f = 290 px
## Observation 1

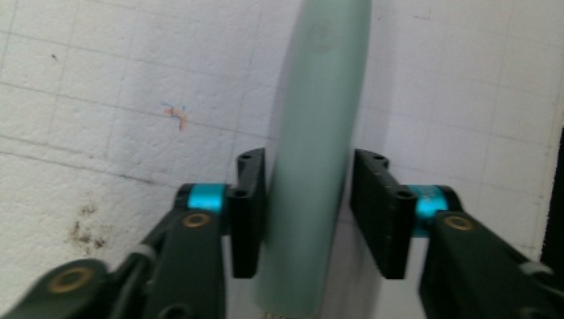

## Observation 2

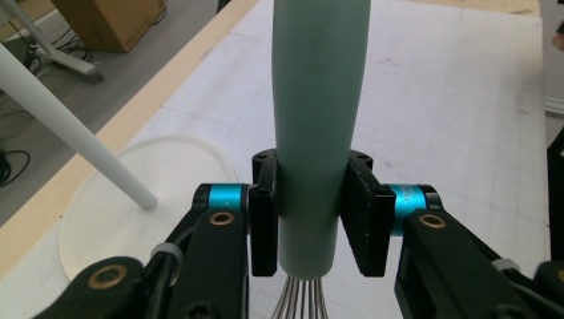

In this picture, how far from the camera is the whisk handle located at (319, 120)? 8.1cm
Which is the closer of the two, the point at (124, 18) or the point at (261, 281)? the point at (261, 281)
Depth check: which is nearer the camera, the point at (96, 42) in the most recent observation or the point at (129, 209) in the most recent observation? the point at (129, 209) in the most recent observation
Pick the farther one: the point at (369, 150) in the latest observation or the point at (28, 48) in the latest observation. the point at (28, 48) in the latest observation
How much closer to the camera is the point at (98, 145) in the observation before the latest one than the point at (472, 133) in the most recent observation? 24.9cm
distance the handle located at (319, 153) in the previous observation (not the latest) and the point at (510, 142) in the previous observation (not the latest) 8.8cm
